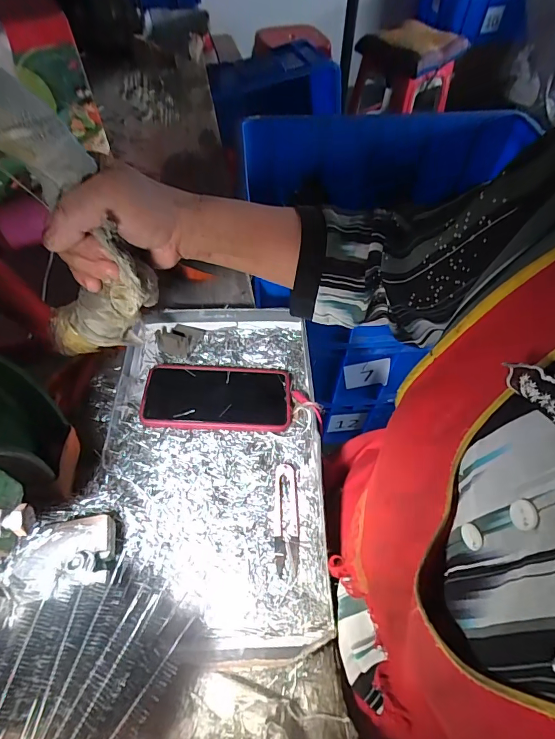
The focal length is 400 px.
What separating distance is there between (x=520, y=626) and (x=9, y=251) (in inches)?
27.42

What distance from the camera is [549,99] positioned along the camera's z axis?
211.9 centimetres

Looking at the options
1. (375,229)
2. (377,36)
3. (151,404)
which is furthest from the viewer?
(377,36)

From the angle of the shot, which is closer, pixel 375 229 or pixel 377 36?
pixel 375 229

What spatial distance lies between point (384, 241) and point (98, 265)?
0.736 ft

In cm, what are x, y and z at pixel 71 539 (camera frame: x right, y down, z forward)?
(-16.0, 13.1, 31.3)

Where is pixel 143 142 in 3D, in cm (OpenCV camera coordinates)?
(-26.2, -44.7, 79.4)

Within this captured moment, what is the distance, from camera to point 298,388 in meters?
0.48

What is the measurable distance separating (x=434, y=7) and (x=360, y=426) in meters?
2.35

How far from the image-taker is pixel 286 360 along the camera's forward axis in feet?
1.64

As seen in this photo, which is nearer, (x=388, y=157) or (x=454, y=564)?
(x=454, y=564)

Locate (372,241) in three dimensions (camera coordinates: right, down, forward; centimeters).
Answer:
(7.9, -10.7, 33.8)

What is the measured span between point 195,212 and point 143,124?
2.391 feet

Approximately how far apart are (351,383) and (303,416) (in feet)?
1.63

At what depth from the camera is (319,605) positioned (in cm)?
35.0

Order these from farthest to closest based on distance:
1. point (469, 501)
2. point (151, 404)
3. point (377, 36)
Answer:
point (377, 36) > point (151, 404) > point (469, 501)

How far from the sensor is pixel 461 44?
1662 mm

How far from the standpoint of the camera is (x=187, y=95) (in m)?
0.90

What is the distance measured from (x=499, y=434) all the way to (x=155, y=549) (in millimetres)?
304

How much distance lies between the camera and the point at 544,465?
17.1 cm

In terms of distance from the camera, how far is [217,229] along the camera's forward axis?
0.29m

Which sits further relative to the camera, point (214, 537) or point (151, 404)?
point (151, 404)

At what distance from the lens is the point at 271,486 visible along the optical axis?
16.10 inches
